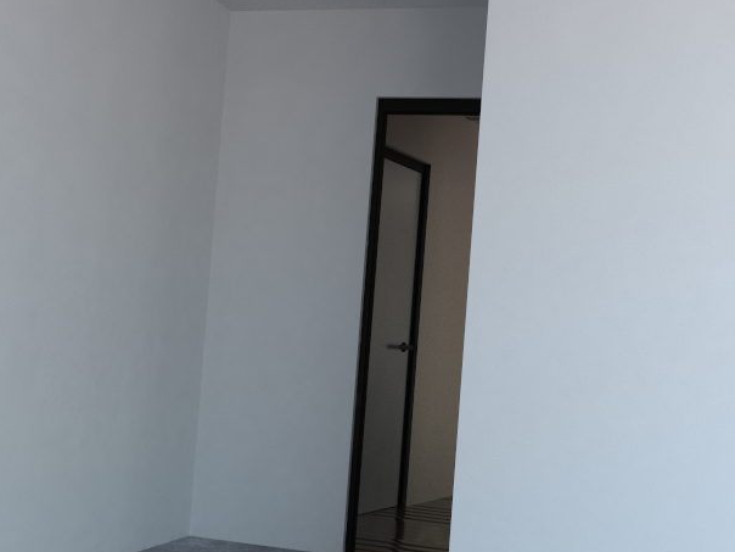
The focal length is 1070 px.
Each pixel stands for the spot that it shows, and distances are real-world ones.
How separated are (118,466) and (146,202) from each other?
110 centimetres

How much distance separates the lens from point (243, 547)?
484 centimetres

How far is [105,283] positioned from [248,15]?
5.35ft

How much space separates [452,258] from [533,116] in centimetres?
379

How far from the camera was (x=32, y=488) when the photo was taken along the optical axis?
12.7ft

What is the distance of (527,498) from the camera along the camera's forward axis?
10.0 ft

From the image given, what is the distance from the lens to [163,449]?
477cm

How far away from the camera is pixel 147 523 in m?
4.66

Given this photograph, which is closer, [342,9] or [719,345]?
[719,345]

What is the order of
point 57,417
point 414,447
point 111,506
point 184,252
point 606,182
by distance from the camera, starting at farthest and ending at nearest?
point 414,447 > point 184,252 > point 111,506 > point 57,417 > point 606,182

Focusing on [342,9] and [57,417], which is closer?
[57,417]

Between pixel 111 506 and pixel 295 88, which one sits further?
pixel 295 88

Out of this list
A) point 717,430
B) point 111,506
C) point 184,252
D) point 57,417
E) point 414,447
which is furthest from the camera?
point 414,447

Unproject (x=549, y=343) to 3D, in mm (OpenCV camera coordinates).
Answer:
(527, 194, 3076)

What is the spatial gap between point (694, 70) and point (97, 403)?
2.59 meters

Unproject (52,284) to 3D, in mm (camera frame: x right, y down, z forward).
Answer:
(-1139, 32, 3928)

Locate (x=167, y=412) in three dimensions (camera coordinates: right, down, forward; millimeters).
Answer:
(-891, 608, 4782)

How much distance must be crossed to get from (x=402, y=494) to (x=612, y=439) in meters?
3.64

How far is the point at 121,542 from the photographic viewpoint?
14.6 ft

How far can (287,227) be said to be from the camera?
16.5 ft

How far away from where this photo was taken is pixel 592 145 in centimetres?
307

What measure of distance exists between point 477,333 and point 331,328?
180 cm

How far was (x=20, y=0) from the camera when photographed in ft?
12.1
